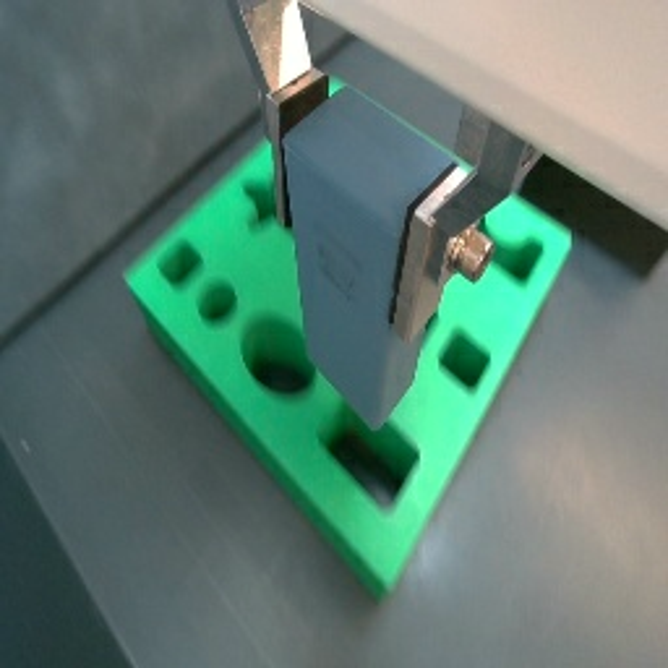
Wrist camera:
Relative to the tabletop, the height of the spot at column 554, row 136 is 22.8 cm.
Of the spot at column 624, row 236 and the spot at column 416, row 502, the spot at column 416, row 502 is higher.
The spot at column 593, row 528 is 0.0 cm above the tabletop.
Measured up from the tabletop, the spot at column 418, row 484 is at 4.9 cm.
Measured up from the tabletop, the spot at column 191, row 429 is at 0.0 cm.
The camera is 27.1 cm above the tabletop.
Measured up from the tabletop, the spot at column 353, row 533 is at 4.8 cm.
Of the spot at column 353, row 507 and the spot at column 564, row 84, the spot at column 353, row 507 is lower.
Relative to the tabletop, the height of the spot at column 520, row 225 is 4.9 cm.
